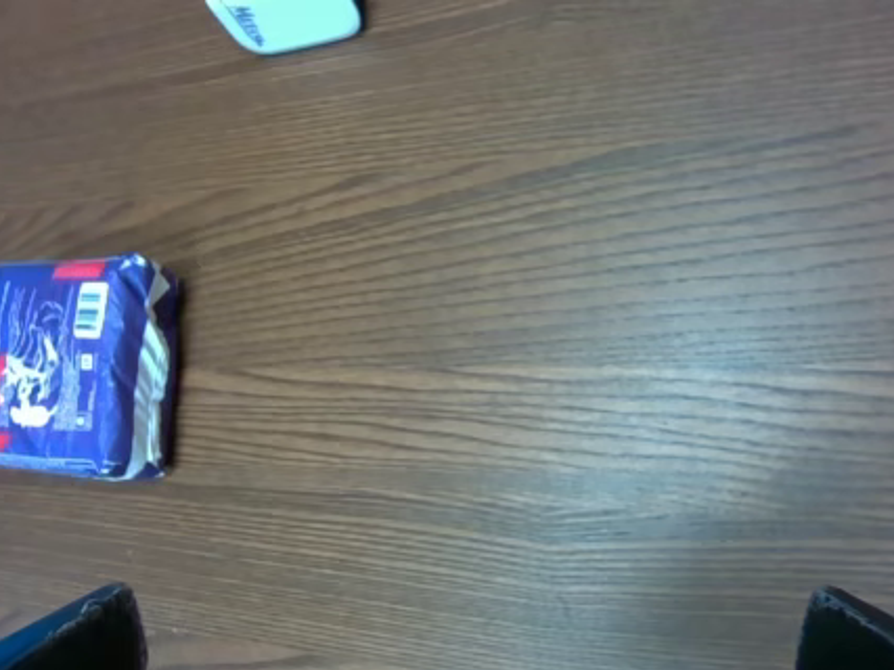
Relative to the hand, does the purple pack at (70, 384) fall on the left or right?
Left.

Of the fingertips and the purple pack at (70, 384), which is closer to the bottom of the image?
The fingertips.

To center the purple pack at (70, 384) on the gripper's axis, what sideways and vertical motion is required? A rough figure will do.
23 centimetres to the left and 10 centimetres down.

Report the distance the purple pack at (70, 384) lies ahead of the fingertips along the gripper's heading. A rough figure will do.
28 centimetres.

